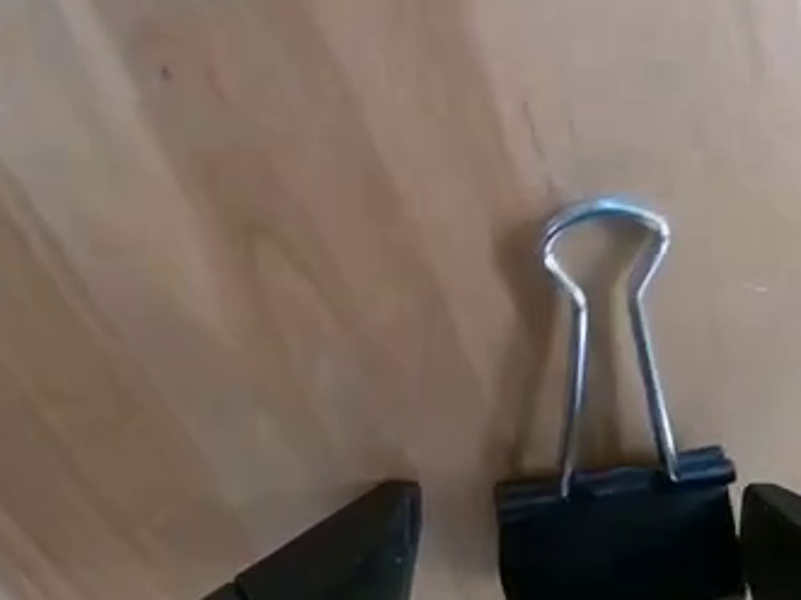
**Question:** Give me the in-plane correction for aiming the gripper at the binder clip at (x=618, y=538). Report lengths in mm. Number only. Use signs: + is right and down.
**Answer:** [4, 3]

